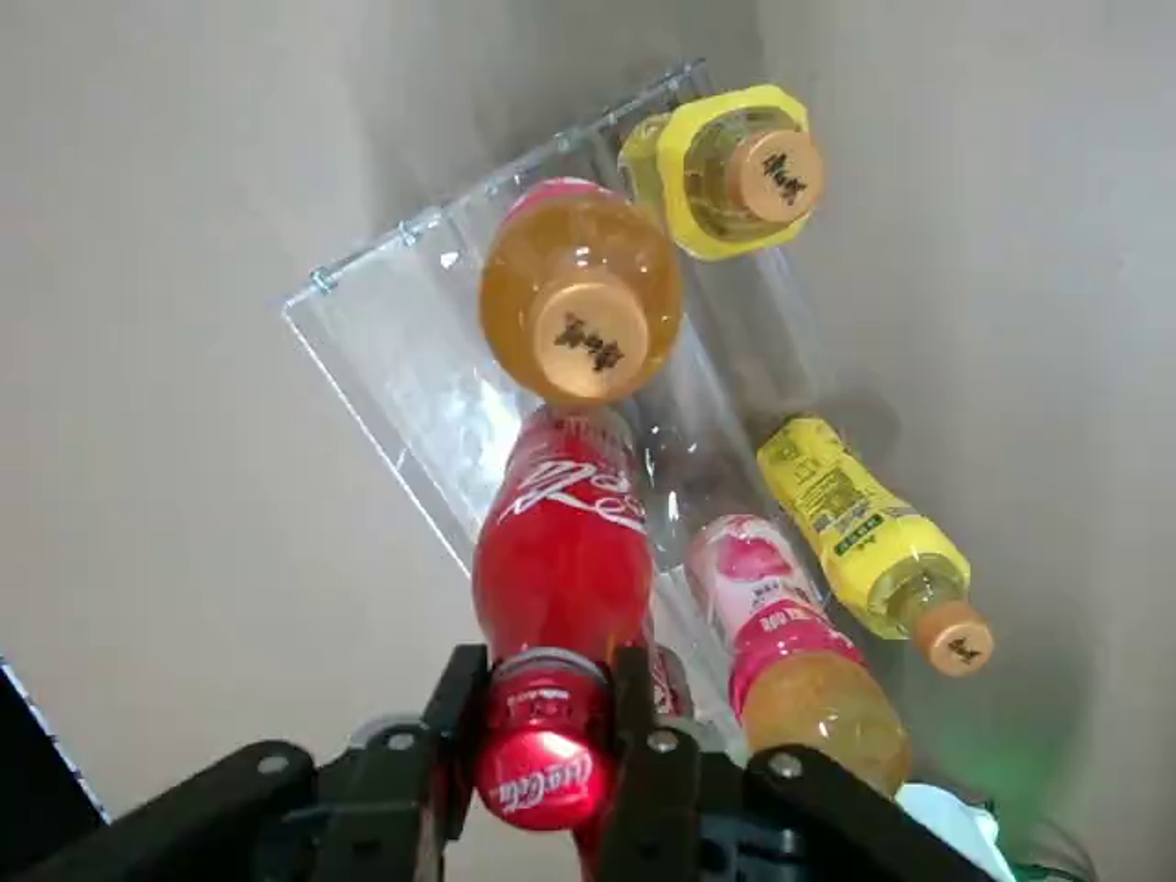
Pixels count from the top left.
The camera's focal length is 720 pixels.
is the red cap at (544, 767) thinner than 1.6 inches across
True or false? true
